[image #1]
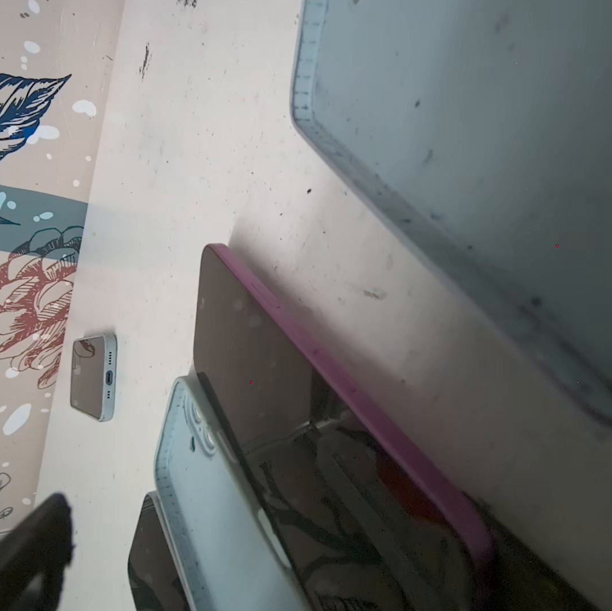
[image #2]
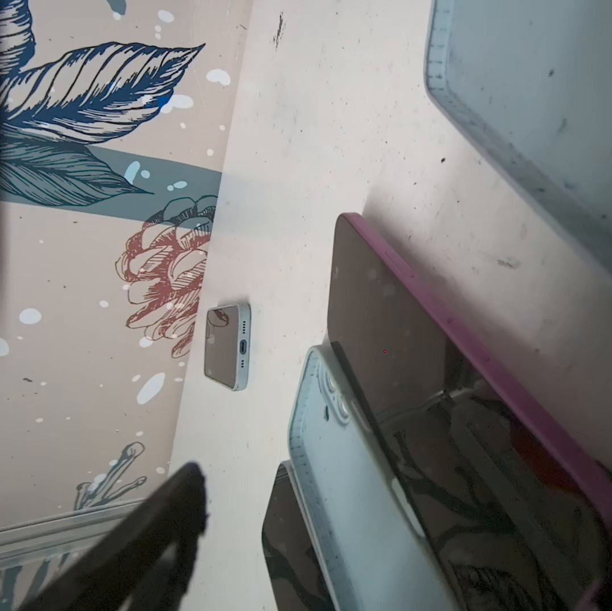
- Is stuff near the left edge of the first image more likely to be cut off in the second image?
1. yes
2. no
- 2.
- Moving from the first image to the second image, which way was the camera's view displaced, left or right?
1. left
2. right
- 1.
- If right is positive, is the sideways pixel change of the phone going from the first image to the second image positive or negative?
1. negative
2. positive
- 2.
